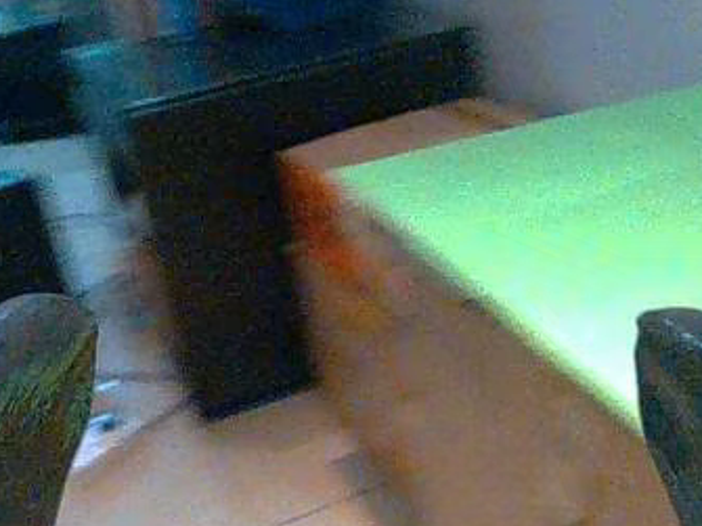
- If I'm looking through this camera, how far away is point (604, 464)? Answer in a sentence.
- Point (604, 464) is at a depth of 49 cm.
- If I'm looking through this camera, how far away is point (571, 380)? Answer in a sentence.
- Point (571, 380) is at a depth of 49 cm.
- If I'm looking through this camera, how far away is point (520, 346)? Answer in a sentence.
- Point (520, 346) is at a depth of 53 cm.
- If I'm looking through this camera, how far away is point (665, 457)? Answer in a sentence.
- Point (665, 457) is at a depth of 10 cm.
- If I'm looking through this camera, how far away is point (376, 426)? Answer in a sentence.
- Point (376, 426) is at a depth of 109 cm.
